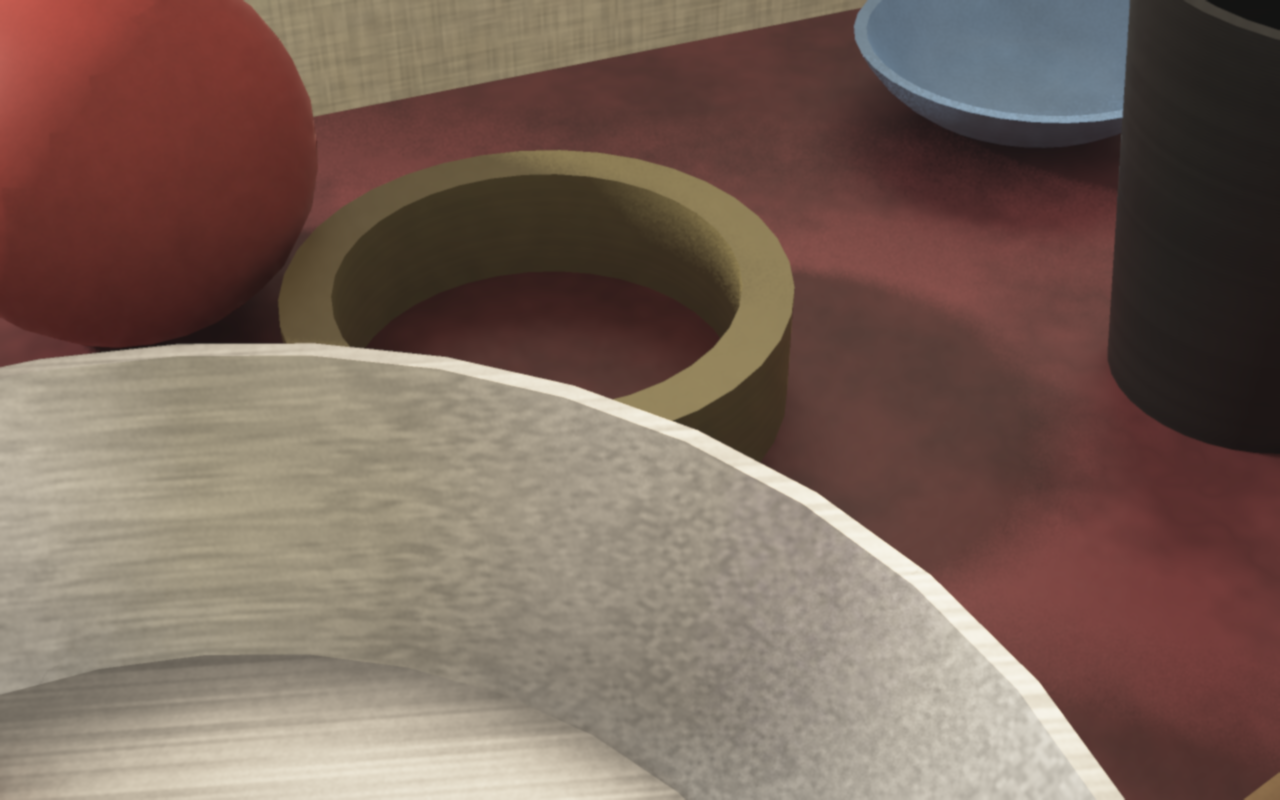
Along the optical axis, what's the offset from pixel column 312, row 607 to the bowl seen at column 1003, row 65? Report lengths in inches.
The bowl seen at column 1003, row 65 is farther by 6.1 inches.
Let me know the depth of pixel column 30, row 575. Report lengths in inches.
Approximately 9.7 inches.
For this image, determine the depth of pixel column 736, row 565. Report lengths in inches.
I'd estimate 8.9 inches.
From this vantage point, how far off is pixel column 984, row 792? Report lengths in inches.
7.7 inches, roughly.
